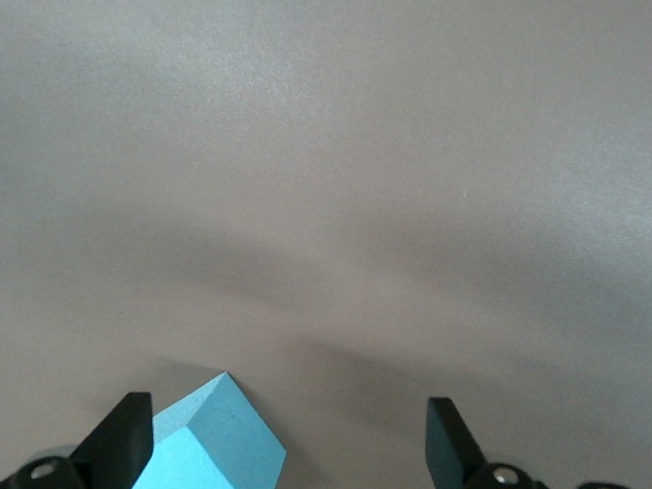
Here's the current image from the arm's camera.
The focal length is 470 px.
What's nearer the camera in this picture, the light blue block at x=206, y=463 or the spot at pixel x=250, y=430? the light blue block at x=206, y=463
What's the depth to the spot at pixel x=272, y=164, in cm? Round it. 25cm
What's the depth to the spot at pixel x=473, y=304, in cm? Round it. 25cm
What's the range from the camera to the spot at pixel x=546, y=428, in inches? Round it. 10in
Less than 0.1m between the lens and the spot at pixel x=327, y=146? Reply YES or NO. NO
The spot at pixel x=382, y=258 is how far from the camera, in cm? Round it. 25cm
